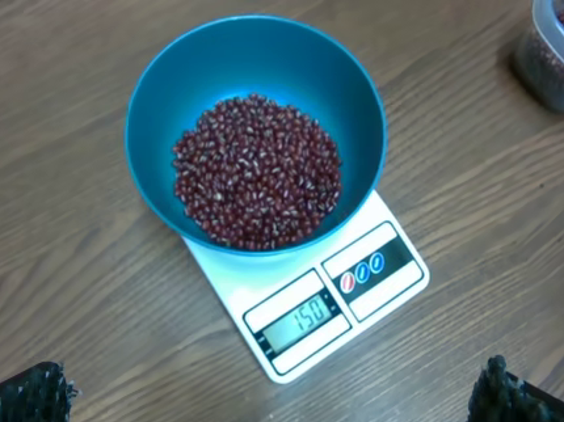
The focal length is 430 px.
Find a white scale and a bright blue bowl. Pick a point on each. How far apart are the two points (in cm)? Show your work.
White scale: at (306, 296), depth ~ 32.9 cm
Bright blue bowl: at (262, 54), depth ~ 31.6 cm
Offset across the image ~ 18.5 cm
Depth offset = 32.9 - 31.6 = 1.3 cm
Distance = sqrt(offset across the image**2 + depth offset**2) = sqrt(18.5**2 + 1.3**2) = 18.5 cm
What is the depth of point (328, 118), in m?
0.33
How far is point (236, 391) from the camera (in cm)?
32.9
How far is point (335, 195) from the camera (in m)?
0.32
